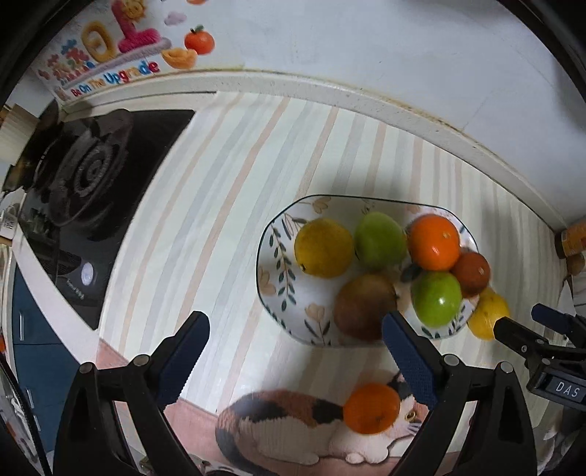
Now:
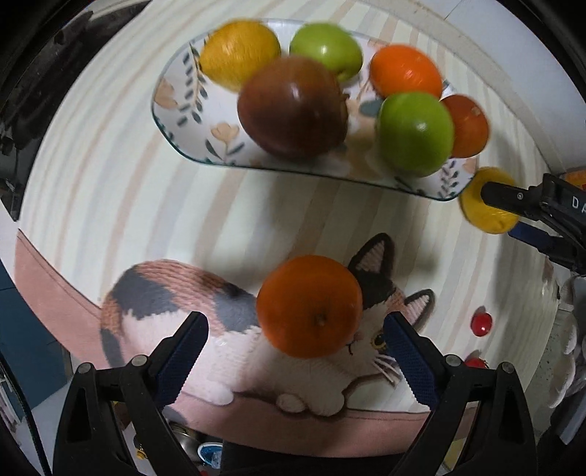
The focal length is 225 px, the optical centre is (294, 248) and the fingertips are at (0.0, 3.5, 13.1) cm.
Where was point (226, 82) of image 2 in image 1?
[311, 272]
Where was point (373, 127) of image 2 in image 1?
[410, 292]
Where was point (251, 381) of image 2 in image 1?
[332, 448]
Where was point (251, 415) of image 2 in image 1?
[328, 468]
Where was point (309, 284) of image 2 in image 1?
[374, 403]
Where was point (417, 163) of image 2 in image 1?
[437, 322]
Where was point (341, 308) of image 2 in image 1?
[390, 410]
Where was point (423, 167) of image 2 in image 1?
[441, 323]
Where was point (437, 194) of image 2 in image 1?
[448, 332]
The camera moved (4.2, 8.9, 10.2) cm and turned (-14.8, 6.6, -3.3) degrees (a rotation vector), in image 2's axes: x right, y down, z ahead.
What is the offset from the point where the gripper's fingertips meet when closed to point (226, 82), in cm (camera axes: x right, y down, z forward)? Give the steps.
In image 1: (311, 272)
Lens distortion: too large to triangulate
Estimated depth ≈ 11.8 cm
Right of the camera ≈ -4.6 cm
Down from the camera ≈ -11.3 cm
Offset = (right, down, depth) − fingertips = (-4.6, -11.3, 11.8) − (0.0, 3.5, 13.1) = (-4.6, -14.8, -1.3) cm
Would the fingertips close on that exact spot? no
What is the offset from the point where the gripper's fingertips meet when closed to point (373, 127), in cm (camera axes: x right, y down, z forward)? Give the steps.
In image 1: (410, 292)
Lens distortion: too large to triangulate
Estimated depth ≈ 15.3 cm
Right of the camera ≈ 6.3 cm
Down from the camera ≈ -9.7 cm
Offset = (right, down, depth) − fingertips = (6.3, -9.7, 15.3) − (0.0, 3.5, 13.1) = (6.3, -13.2, 2.2) cm
Would the fingertips close on that exact spot? no
